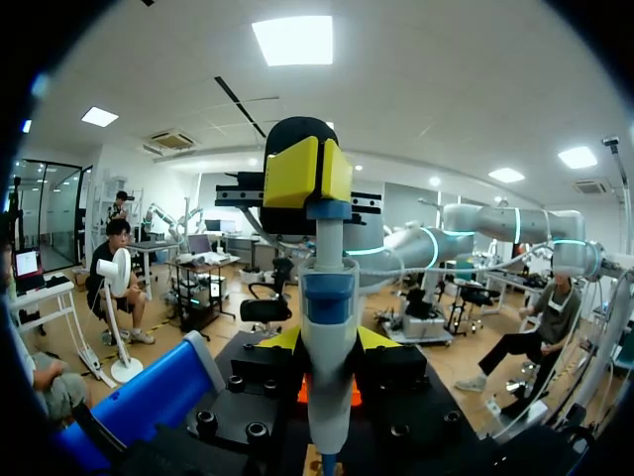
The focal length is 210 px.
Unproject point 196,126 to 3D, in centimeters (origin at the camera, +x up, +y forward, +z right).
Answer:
(189.0, 239.6, -202.1)

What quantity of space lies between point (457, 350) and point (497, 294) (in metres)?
2.91

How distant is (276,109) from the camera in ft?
7.17

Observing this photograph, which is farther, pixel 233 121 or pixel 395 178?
pixel 395 178

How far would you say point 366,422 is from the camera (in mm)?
347

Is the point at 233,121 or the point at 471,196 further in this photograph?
the point at 471,196

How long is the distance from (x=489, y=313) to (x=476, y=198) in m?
3.61

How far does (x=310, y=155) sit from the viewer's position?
68 millimetres

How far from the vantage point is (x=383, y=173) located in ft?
14.30

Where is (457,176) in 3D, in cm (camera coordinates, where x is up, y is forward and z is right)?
(147.2, 352.0, 265.8)

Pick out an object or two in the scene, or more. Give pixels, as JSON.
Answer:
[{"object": "pipette", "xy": [327, 297]}]

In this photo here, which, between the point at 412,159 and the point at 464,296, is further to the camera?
the point at 412,159

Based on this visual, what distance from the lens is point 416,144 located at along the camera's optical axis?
110.82 inches

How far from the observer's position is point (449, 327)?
2201 mm

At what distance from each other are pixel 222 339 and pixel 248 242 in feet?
12.08

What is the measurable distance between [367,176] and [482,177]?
278.1cm

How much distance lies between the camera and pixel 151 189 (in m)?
3.56

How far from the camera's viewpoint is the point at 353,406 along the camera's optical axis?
40.4 cm
